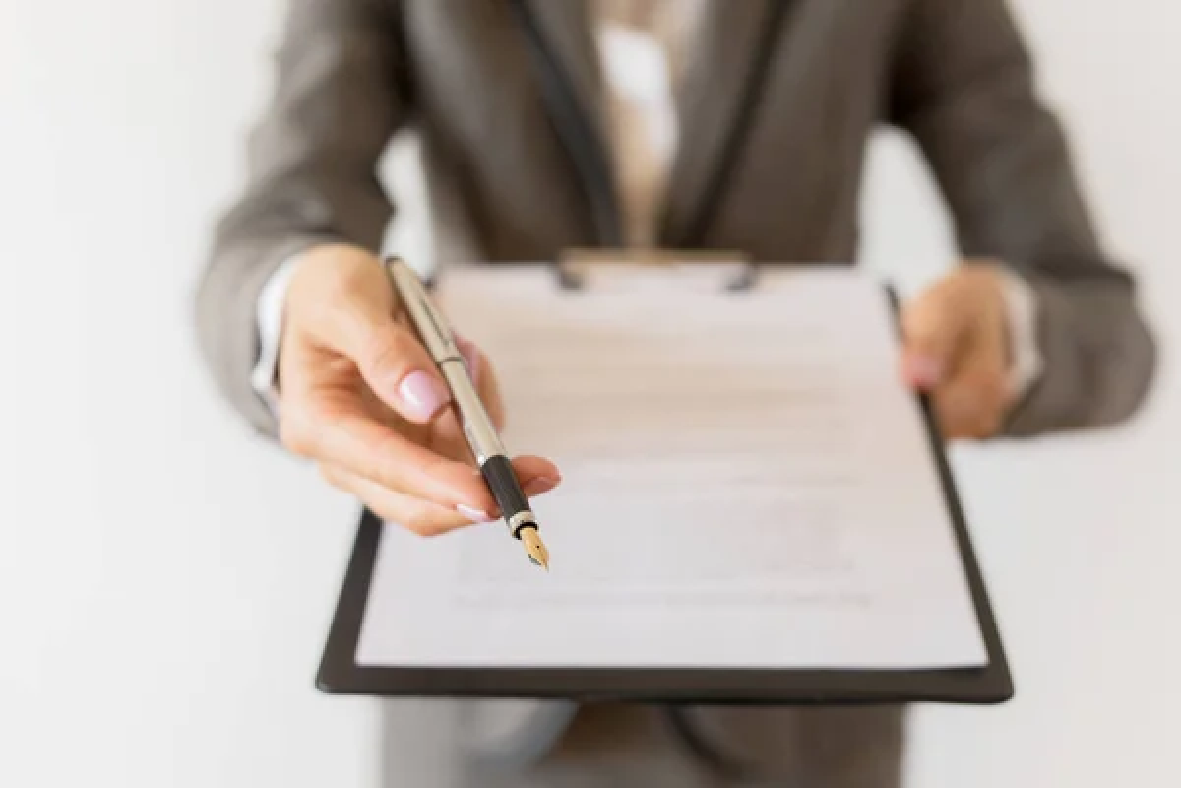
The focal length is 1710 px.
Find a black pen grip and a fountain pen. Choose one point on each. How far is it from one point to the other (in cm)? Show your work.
Black pen grip: pixel (504, 487), depth ≈ 51.9 cm
Fountain pen: pixel (469, 408), depth ≈ 55.5 cm
Difference across the image ≈ 2.7 cm
Depth difference = 55.5 − 51.9 = 3.6 cm
Total distance = √(difference across the image² + depth difference²) = √(2.7² + 3.6²) = 4.5 cm
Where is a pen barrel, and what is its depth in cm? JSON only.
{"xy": [471, 412], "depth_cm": 55.3}
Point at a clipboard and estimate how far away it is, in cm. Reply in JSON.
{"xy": [676, 678], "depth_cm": 57.2}
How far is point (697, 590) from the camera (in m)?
0.598
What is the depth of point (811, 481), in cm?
63.7
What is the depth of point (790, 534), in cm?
61.4
